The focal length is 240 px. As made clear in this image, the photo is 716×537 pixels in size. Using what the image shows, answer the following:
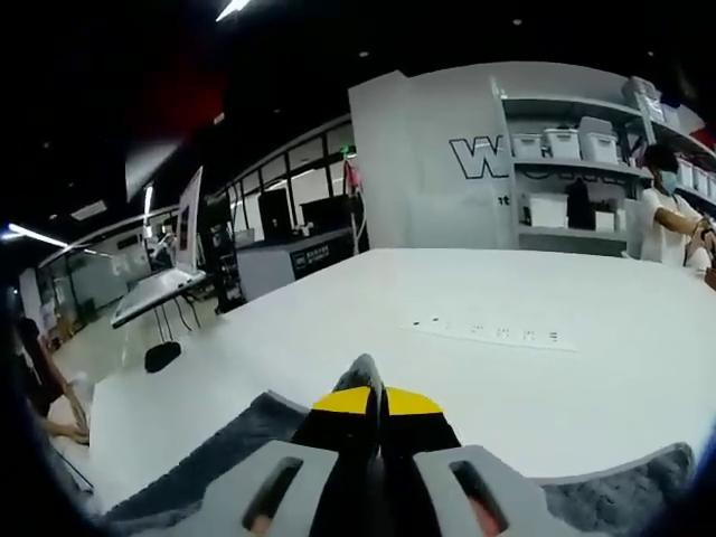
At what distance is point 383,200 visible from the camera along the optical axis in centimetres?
264.1

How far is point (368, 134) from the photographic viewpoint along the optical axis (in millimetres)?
2462

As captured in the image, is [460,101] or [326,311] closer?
[326,311]

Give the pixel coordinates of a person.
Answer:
(671, 218)

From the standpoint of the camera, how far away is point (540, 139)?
1.37m

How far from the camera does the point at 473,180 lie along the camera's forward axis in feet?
7.30

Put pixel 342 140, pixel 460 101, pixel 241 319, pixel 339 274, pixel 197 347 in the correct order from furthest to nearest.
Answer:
pixel 342 140
pixel 460 101
pixel 339 274
pixel 241 319
pixel 197 347

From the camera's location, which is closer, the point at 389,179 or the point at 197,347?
the point at 197,347

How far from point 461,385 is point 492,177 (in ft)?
8.33

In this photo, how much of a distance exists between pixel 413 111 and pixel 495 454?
2.93 meters

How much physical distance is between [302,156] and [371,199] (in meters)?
2.06

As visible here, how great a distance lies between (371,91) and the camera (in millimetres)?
2219

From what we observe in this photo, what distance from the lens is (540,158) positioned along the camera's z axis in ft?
4.34

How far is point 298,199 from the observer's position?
13.346 feet

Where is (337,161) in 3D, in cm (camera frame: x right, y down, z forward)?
(-54.0, -186.9, 340.2)

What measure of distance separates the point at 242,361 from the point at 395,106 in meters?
2.87

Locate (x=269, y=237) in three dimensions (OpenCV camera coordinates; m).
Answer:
(-1.220, -0.495, 2.607)

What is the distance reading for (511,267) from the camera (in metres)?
0.56
